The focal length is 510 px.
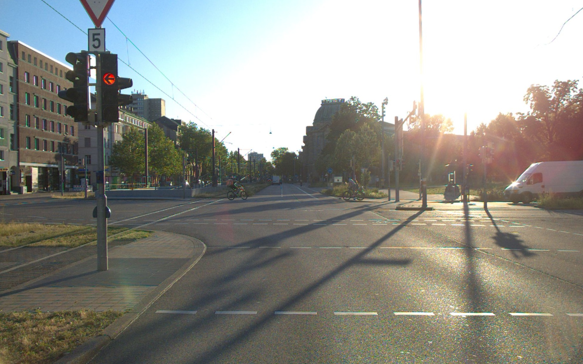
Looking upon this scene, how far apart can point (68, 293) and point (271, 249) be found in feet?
17.0

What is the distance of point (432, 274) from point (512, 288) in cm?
141

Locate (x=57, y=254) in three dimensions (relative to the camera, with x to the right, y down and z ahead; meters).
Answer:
(-5.08, 1.51, 11.22)

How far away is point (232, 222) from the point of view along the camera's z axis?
18544 millimetres

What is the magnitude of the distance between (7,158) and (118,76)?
234ft

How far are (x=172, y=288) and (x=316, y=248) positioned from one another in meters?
4.82

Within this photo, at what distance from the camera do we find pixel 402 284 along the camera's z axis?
7615mm

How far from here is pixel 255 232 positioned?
1509 cm

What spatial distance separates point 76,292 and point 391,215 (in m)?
16.9

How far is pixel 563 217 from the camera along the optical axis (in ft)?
69.7

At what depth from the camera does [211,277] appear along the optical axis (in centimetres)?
826

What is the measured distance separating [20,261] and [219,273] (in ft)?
14.8

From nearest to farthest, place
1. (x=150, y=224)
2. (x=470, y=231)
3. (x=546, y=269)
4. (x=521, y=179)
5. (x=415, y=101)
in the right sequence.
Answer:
1. (x=546, y=269)
2. (x=470, y=231)
3. (x=150, y=224)
4. (x=415, y=101)
5. (x=521, y=179)

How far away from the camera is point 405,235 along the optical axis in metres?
14.5

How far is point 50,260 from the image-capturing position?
10.3 meters

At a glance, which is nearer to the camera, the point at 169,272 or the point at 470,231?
the point at 169,272

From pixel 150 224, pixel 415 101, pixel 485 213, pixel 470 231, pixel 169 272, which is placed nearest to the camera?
pixel 169 272

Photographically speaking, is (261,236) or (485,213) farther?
(485,213)

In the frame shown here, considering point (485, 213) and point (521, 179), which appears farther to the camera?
point (521, 179)

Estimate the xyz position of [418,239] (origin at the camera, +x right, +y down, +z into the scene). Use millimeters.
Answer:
(3320, 1443, 13353)

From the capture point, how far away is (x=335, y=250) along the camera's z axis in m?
11.4

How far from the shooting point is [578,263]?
974 centimetres

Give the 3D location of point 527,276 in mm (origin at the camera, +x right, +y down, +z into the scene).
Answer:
(3846, 1480, 8308)
